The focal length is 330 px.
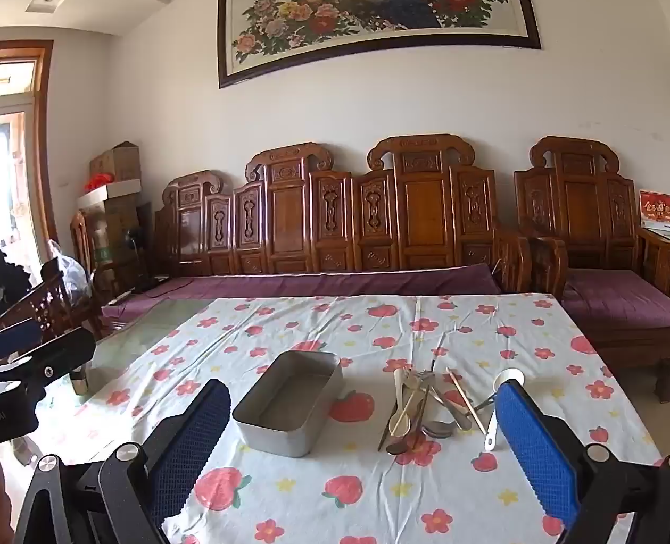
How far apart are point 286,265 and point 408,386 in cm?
128.4

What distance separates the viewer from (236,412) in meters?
0.445

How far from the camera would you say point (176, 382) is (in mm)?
623

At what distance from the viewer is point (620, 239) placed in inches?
45.32

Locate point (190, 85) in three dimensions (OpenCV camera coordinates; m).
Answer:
(-0.970, -1.231, 1.753)

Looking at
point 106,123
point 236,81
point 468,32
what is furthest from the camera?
point 106,123

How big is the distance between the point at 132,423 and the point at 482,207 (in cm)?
152.9

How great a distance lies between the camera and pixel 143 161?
2.020m

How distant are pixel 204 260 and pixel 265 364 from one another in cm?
142.8

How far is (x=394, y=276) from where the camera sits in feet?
4.747

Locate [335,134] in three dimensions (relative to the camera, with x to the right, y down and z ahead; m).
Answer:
(-0.007, -0.717, 1.603)

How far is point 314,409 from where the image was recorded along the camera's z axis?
1.434 ft

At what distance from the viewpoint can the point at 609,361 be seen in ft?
2.546

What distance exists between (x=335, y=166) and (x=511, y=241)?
0.983 metres

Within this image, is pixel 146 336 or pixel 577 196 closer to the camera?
pixel 146 336

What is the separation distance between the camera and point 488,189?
138.5cm

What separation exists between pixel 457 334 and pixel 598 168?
4.318 ft

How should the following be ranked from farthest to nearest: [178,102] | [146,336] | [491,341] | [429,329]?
[178,102] > [146,336] > [429,329] > [491,341]

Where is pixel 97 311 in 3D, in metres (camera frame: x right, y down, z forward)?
(-1.452, 0.211, 1.602)

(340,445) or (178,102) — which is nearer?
(340,445)

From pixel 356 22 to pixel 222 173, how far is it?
45.79 inches

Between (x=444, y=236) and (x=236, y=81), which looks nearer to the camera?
(x=444, y=236)

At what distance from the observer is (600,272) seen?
1130mm
